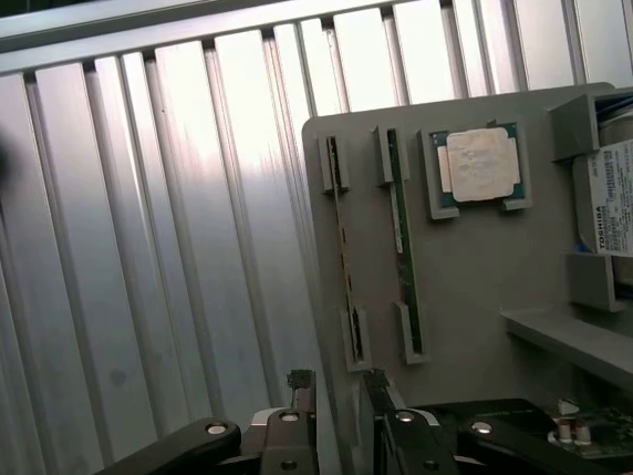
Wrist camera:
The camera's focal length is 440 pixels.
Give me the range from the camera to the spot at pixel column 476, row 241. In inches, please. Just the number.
11.1
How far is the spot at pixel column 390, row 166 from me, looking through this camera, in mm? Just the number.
263
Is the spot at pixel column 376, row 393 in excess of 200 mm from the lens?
Nope.
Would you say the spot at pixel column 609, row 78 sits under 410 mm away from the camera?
Yep.
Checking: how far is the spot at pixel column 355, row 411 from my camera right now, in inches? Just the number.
11.0
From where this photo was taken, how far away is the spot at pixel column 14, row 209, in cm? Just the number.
28.8
